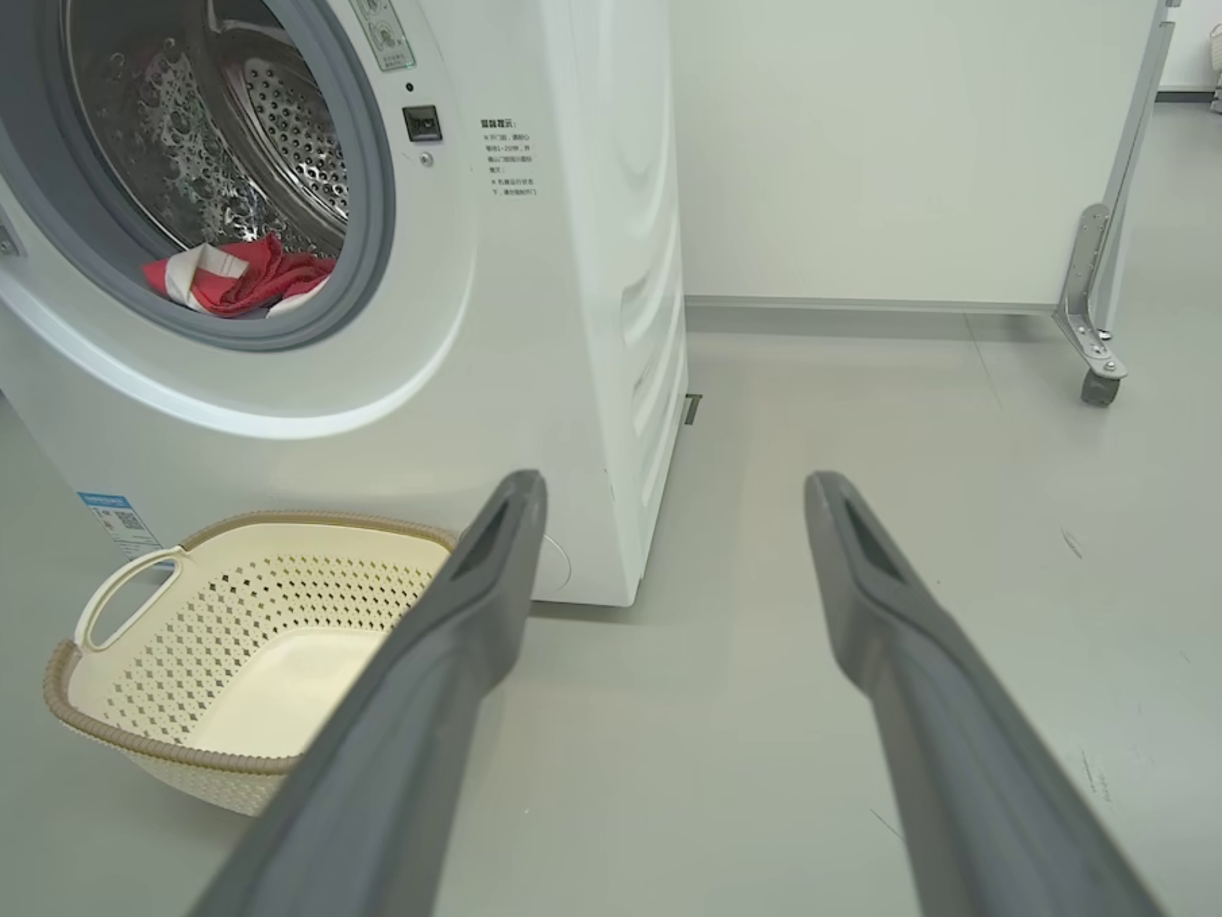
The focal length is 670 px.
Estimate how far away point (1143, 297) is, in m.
1.199
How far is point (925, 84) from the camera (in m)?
0.847
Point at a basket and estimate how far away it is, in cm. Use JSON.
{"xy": [208, 689], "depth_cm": 59.4}
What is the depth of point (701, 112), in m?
0.910
